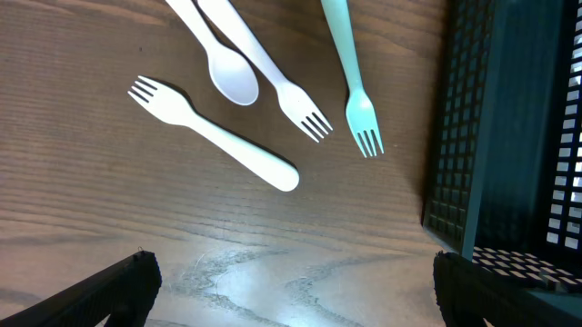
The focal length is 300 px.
Give the fingertip-relative position of the white spoon near x=233, y=76, gripper frame. Report lengths in inches. Leave out the unit. Count right and down and forward as positive.
Answer: -1.9, -1.1, +7.2
How much more must the gripper move forward for its fingers to be level with the white fork near x=158, y=98? Report lengths in inches. Leave out the unit.
Answer: 6.8
Identify whether the teal fork near x=360, y=113 is left or right of the gripper in the image.
Answer: right
Is the target, the white fork near x=158, y=98, left or right of where the fingers are?
Answer: left
What's the approach-axis offset to the teal fork near x=360, y=113 from the fingertips? Report lengths in inches. Leave out the unit.
Answer: 7.1
